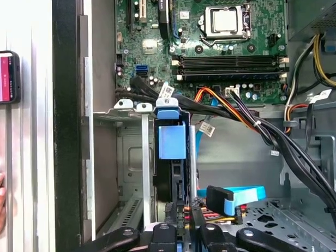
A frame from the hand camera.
Prompt: i need the depth for the disk seen at (172, 157)
Answer in inches. Format: JSON
Response: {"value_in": 6.6}

Prompt: In this picture, how far from the camera is the motherboard seen at (225, 43)? Answer in inches. Format: JSON
Response: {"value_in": 12.1}

Prompt: Find the distance between the motherboard seen at (225, 43) and the disk seen at (172, 157). Answer in inches. Format: JSON
Response: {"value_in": 8.5}

Prompt: what's the real distance the surface at (145, 148) to the surface at (225, 169)
Answer in inches. Format: JSON
Response: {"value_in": 7.4}

Prompt: Can you measure the surface at (31, 114) to the surface at (206, 104)? Answer in inches. Format: JSON
Response: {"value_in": 10.5}

Prompt: Report the point-to-point distance between the surface at (49, 92) and the surface at (150, 132). Answer in inches. Format: JSON
Response: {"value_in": 9.3}

